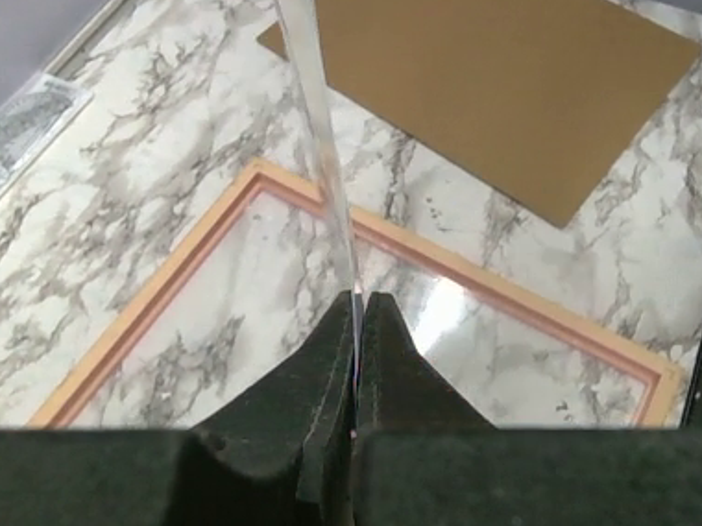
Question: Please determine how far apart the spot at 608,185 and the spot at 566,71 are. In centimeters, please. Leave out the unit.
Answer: 15.2

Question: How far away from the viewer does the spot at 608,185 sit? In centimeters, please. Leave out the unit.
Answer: 70.0

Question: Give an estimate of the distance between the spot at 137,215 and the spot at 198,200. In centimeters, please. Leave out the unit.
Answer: 6.0

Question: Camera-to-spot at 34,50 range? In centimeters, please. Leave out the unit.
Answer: 80.3

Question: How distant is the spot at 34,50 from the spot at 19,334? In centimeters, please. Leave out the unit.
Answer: 33.3

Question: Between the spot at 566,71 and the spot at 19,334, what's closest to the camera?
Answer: spot at 19,334

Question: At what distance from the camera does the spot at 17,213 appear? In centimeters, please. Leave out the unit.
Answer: 72.7

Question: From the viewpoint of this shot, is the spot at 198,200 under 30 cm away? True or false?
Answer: False

